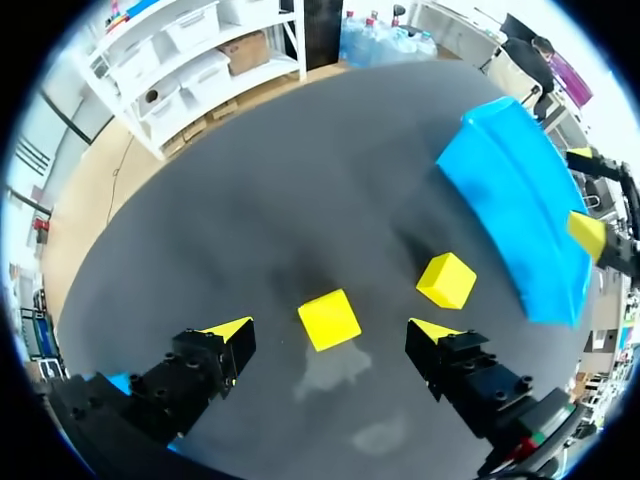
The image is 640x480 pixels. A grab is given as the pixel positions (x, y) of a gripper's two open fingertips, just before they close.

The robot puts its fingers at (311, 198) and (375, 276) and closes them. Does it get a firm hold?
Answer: No

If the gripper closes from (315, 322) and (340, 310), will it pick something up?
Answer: No

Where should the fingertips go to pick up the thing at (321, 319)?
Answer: [[294, 330], [361, 301]]

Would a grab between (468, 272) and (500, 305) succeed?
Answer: No

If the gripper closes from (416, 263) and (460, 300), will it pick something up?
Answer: Yes

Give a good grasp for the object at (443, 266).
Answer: [[420, 323], [455, 247]]

